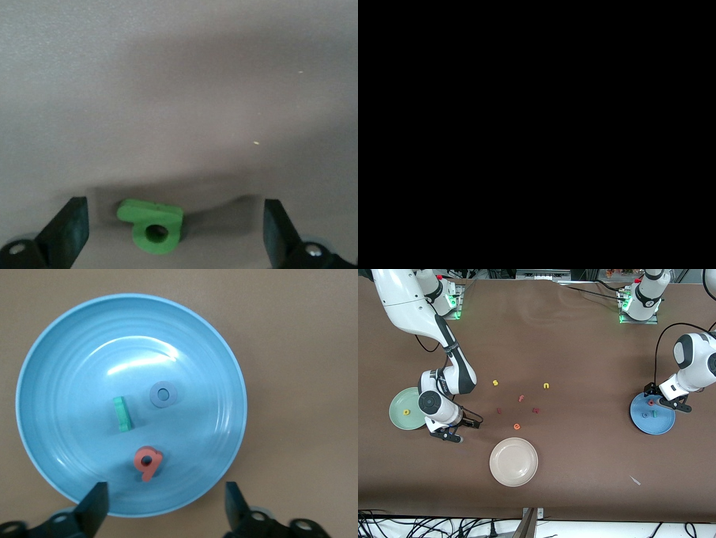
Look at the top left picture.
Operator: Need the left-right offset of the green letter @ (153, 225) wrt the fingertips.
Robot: left: 1.2 centimeters
